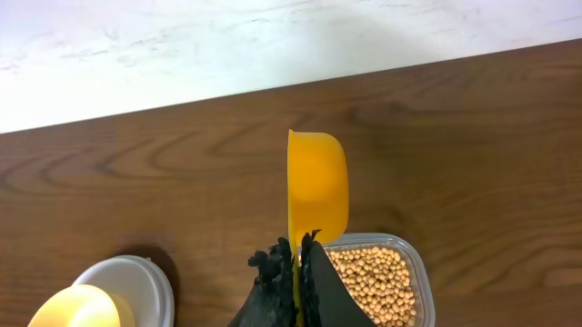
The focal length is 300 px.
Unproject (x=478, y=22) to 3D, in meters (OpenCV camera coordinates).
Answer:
(0.286, -0.210, 0.438)

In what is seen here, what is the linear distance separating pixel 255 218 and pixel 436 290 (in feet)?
0.833

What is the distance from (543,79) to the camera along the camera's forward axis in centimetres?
47.2

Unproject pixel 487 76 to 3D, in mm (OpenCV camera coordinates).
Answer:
(331, -142, 485)

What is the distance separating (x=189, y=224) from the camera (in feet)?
1.433

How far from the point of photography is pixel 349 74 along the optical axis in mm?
511

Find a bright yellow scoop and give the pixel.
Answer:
[317,185]

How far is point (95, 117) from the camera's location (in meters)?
0.542

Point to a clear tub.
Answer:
(414, 273)

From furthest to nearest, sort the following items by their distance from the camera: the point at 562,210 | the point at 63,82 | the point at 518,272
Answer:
the point at 63,82, the point at 562,210, the point at 518,272

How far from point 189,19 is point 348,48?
0.235 meters

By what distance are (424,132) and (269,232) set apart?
28.1 centimetres

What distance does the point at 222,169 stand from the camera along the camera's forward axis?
467mm

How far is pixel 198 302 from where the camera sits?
39.1 cm

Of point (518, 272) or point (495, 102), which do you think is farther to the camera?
point (495, 102)

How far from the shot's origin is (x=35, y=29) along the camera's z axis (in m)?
0.373

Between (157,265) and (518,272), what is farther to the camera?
(157,265)

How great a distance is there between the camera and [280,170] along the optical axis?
456mm

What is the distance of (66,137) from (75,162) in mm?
61
